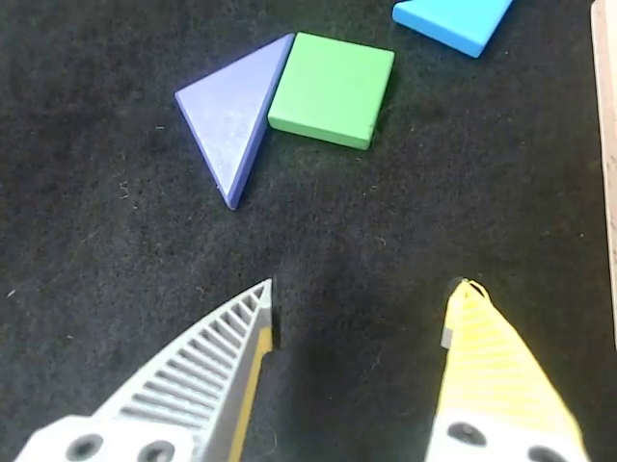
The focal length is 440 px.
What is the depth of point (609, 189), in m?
0.148
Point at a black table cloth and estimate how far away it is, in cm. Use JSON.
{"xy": [116, 289], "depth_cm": 15.6}
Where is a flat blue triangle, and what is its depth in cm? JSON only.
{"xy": [453, 19], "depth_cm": 15.7}
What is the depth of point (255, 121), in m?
0.157
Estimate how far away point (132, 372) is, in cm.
15.1
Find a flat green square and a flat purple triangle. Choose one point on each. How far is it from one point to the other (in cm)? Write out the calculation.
Flat green square: at (333, 89), depth ≈ 15.4 cm
Flat purple triangle: at (226, 115), depth ≈ 15.8 cm
Gap in the image plane ≈ 3.9 cm
Depth gap = 15.8 - 15.4 = 0.4 cm
Total distance = √(gap in the image plane² + depth gap²) = √(3.9² + 0.4²) = 3.9 cm
